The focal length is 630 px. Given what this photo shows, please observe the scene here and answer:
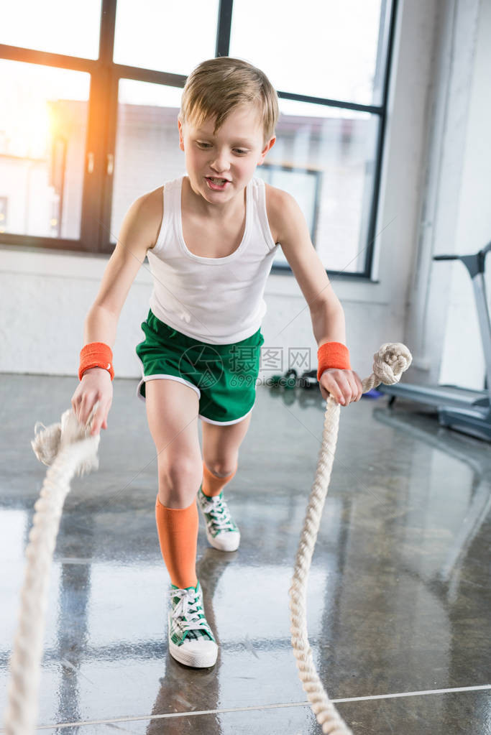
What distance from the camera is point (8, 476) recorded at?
1.70 meters

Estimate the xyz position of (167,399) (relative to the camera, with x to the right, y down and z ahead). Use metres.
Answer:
(-0.13, 0.05, 1.04)

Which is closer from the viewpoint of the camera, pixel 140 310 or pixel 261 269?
pixel 261 269

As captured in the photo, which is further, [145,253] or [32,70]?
[32,70]

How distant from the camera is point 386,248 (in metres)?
3.99

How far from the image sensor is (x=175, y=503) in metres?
1.01

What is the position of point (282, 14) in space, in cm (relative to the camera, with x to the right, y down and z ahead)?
(21, -203, 360)

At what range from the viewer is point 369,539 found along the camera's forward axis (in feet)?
4.80

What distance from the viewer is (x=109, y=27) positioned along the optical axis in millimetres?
3396

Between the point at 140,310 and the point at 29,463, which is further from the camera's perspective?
the point at 140,310

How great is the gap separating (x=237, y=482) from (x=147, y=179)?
2.36m

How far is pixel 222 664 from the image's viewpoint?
0.93 metres

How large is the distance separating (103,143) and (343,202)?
1.52 meters

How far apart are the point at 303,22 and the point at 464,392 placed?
2.35 m

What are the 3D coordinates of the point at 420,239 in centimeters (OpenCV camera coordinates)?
(110, -80, 394)

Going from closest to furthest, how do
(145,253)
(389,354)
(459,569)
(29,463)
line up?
1. (389,354)
2. (145,253)
3. (459,569)
4. (29,463)

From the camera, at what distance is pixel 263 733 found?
30.8 inches

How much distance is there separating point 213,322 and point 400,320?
10.1ft

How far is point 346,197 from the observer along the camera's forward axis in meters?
4.00

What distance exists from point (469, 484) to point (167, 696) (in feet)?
4.60

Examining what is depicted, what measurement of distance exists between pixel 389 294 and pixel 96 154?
1961 mm

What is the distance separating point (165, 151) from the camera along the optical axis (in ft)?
11.9

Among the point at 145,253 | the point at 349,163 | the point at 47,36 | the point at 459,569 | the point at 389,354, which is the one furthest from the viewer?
the point at 349,163
